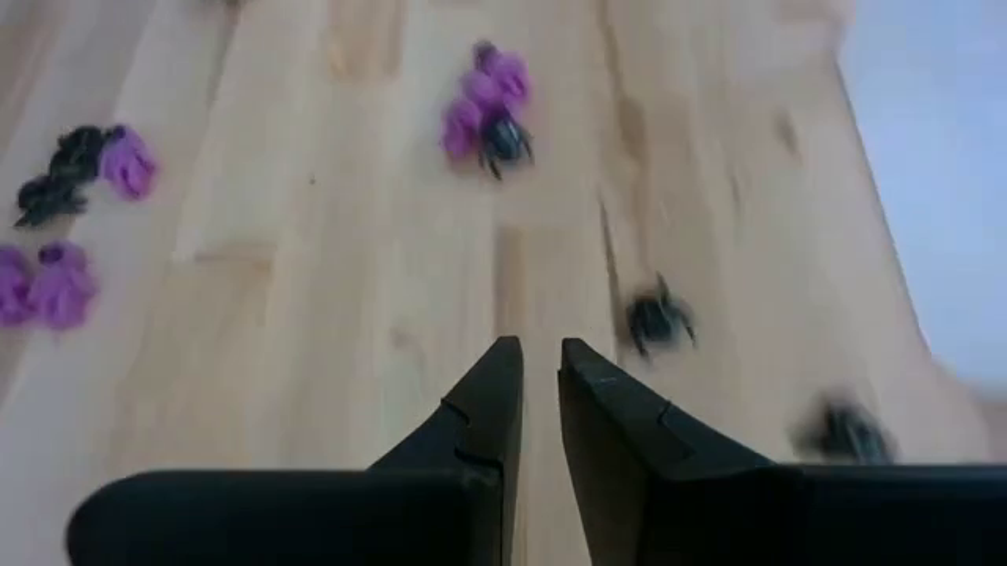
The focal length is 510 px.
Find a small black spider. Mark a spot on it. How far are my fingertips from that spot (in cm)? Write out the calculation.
Where the fingertips would meet: at (547, 371), depth ≈ 10.9 cm
Small black spider: at (658, 313), depth ≈ 18.8 cm
Ahead = object depth - fingertip depth = 18.8 - 10.9 = 7.9 cm
Right of the fingertips ≈ 4.8 cm
Down from the fingertips ≈ -0.7 cm
Straight-line distance = √(ahead² + right² + down²) = √(7.9² + 4.8² + (-0.7)²) = 9.3 cm
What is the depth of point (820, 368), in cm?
17.8
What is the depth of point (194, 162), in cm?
22.3
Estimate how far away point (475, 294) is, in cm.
19.4
